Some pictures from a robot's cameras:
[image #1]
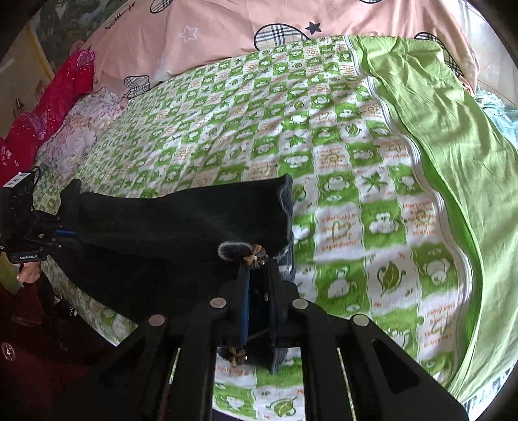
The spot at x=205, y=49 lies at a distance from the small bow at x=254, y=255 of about 0.62 meters.
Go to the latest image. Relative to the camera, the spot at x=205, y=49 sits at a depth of 0.43 meters.
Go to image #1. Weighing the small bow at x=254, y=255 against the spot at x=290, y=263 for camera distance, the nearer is the small bow at x=254, y=255.
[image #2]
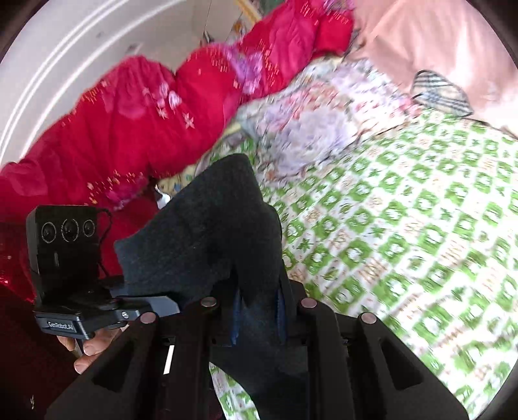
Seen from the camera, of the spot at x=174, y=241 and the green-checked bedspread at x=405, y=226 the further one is the green-checked bedspread at x=405, y=226.
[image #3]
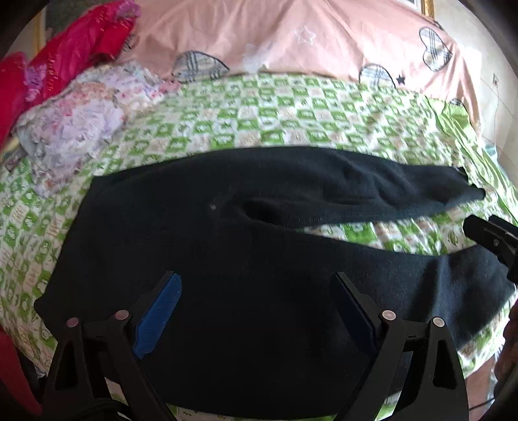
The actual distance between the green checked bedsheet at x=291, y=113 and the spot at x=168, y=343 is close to 0.43 meters.
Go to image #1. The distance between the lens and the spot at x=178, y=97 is 0.45 meters.
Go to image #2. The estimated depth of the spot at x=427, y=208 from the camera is 0.22 meters.
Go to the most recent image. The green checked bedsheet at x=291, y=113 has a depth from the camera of 0.37 meters.
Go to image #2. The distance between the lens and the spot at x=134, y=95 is 0.32 meters.
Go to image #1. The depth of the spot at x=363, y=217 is 0.15 meters.
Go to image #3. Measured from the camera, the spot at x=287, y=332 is 0.13 meters away.
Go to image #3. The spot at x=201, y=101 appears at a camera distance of 0.40 meters.
